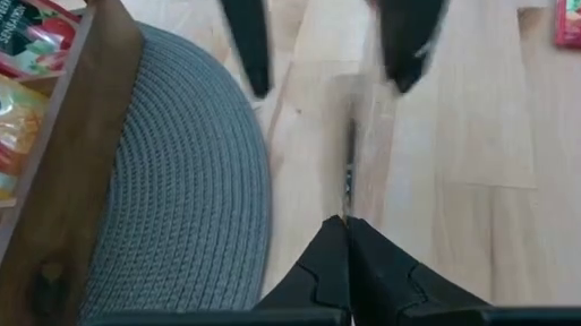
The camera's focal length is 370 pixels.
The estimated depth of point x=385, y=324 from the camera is 6.6 cm.
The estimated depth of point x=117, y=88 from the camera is 23.9 cm.
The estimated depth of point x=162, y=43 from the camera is 27.8 cm.
